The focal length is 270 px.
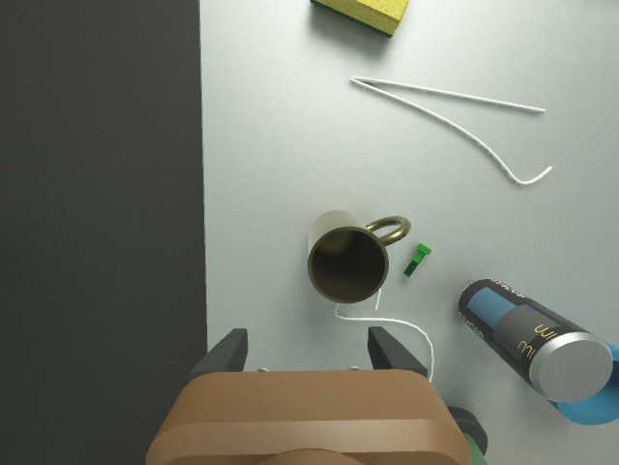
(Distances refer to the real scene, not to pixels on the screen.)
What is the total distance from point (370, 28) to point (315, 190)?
0.557 feet

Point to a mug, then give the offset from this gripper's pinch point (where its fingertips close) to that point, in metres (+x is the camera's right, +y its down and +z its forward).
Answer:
(350, 255), offset (0.050, -0.032, 0.171)

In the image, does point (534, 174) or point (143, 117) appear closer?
point (534, 174)

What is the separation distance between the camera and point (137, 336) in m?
1.096

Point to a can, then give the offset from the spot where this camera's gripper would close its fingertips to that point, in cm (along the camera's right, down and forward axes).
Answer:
[537, 342], offset (19.0, 3.2, 7.4)

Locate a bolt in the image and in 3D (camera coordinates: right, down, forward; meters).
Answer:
(417, 259), at (0.125, 0.031, 0.314)

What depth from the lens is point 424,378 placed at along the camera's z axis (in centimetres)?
9.4

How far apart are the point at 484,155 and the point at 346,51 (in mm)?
186

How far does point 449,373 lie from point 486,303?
131 millimetres

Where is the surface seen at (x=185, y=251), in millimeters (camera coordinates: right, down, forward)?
(-467, 71, 1019)

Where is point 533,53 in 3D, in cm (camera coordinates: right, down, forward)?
(23.1, -18.4, 28.0)

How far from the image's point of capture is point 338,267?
31.1 centimetres

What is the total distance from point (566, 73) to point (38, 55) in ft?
4.458

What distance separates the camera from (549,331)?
0.224m

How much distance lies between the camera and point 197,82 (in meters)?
0.897

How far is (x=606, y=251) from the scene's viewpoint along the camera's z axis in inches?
12.75

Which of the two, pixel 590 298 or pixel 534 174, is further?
pixel 590 298

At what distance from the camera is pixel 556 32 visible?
0.275 metres

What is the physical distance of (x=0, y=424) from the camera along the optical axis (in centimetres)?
119.0

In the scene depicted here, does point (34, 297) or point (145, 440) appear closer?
point (34, 297)
